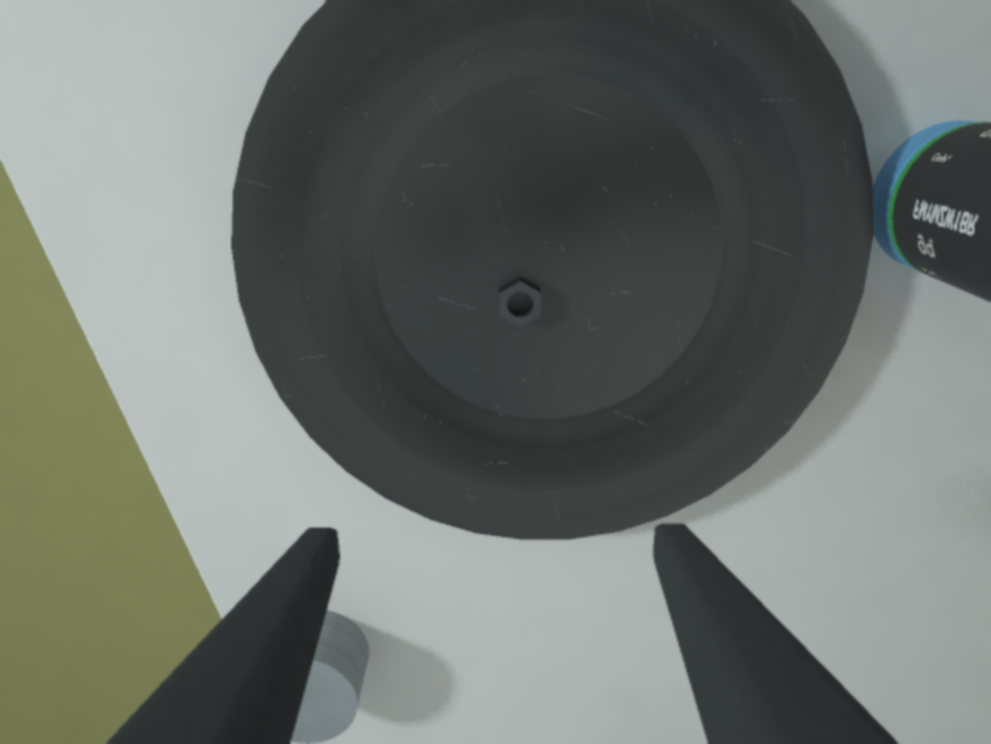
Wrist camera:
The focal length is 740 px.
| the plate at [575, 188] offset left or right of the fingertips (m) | right 0.031 |
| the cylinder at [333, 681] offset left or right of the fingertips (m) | left 0.072 |
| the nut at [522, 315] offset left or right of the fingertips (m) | right 0.011 |
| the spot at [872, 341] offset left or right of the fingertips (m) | right 0.157 |
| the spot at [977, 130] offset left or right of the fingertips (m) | right 0.163 |
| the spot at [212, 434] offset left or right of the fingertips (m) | left 0.122 |
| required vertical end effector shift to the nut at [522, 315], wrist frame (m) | up 0.001 |
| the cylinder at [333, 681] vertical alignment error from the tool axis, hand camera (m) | down 0.160 |
